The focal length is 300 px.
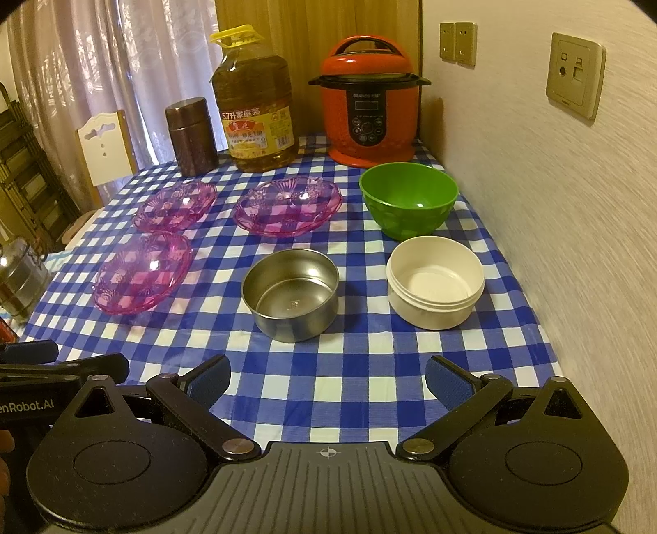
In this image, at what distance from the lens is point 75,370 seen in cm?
11.7

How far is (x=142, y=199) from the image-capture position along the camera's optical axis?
2.156 ft

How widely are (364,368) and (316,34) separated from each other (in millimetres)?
757

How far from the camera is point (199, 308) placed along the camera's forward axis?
1.284 feet

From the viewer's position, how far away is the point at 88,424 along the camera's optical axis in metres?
0.051

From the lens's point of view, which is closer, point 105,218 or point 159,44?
point 105,218

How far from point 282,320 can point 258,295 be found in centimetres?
7.7

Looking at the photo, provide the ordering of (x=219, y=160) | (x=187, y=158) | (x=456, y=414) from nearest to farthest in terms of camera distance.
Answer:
(x=456, y=414), (x=187, y=158), (x=219, y=160)

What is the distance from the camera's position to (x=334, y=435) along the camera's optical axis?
26.2 cm

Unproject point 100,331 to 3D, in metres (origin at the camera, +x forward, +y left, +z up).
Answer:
(0.369, 0.343, -0.073)

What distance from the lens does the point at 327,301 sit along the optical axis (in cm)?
31.9

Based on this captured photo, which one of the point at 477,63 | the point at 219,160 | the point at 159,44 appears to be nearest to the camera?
the point at 477,63

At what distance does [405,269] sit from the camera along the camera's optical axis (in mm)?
380

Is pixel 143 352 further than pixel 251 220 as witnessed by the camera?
No

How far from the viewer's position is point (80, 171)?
1.593 m

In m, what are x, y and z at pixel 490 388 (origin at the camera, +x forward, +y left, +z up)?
(0.079, -0.049, -0.031)

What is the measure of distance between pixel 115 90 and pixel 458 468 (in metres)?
2.072

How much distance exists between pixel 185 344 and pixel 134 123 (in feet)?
5.720

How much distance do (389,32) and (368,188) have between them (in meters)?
0.505

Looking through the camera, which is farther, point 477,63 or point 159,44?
point 159,44

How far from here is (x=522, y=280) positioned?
37.3 cm

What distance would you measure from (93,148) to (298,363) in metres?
1.761

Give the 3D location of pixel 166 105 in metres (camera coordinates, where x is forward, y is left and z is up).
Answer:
(1.381, 0.931, 1.031)
